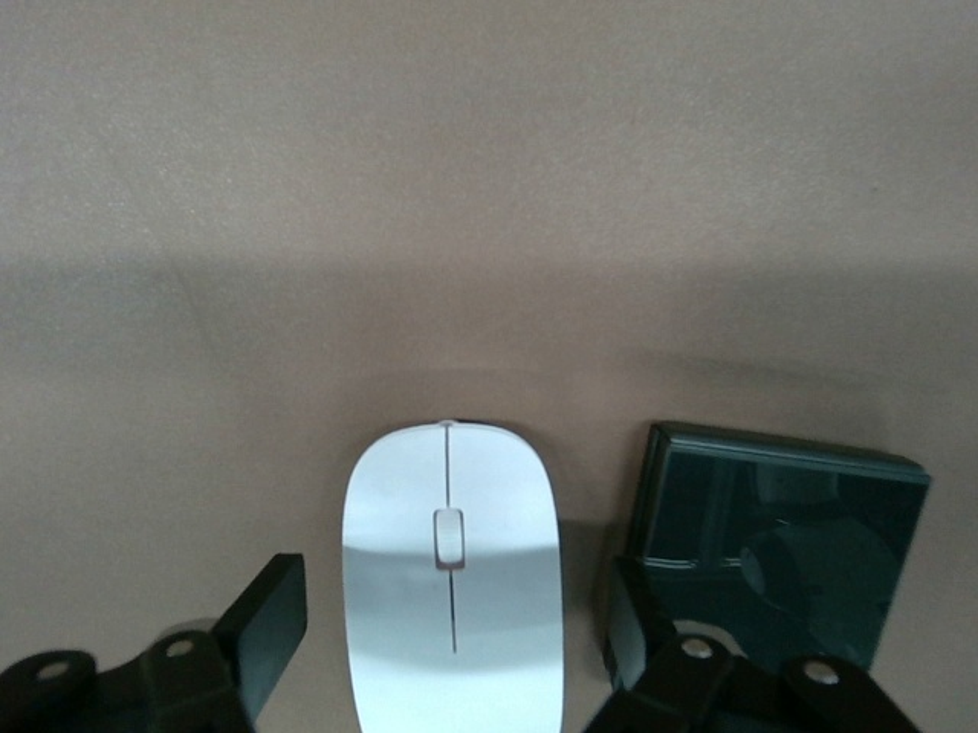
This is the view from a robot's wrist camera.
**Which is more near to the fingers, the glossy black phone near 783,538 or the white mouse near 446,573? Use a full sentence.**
Of the white mouse near 446,573 and the glossy black phone near 783,538, the fingertips are closer to the white mouse.

